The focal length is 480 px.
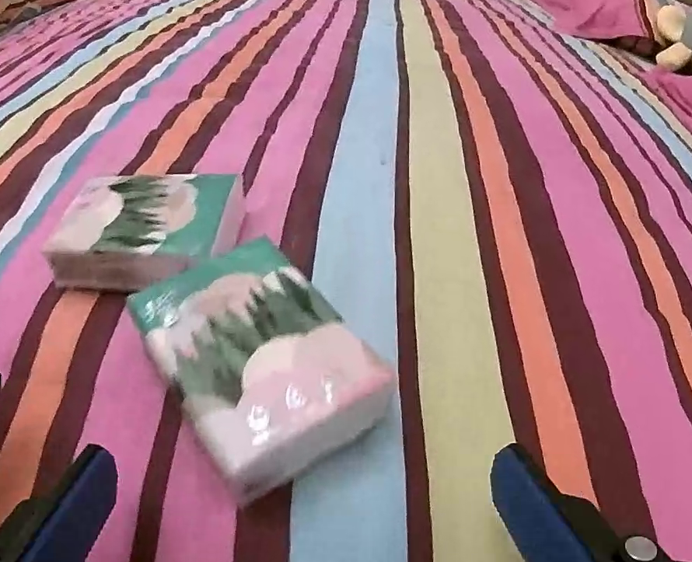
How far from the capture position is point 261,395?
0.118m

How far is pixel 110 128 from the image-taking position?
25.9cm

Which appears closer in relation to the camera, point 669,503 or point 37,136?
point 669,503

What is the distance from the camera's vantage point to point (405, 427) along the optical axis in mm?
139

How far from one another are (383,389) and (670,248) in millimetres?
206

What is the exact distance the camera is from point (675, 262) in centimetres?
21.7

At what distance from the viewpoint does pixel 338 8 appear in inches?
19.93

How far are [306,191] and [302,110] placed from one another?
3.48 inches

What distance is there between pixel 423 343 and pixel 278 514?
0.250ft

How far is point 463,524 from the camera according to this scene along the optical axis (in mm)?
118

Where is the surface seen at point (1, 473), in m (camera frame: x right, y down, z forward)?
(-0.107, 0.059, 0.111)

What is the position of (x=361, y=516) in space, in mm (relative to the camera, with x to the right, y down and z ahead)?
(5, 64, 118)

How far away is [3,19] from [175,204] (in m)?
0.680

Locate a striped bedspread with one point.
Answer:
(375,157)

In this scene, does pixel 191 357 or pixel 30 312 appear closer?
pixel 191 357

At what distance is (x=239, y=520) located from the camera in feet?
0.375

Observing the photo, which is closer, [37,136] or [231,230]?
[231,230]

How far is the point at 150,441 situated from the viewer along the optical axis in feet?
0.418
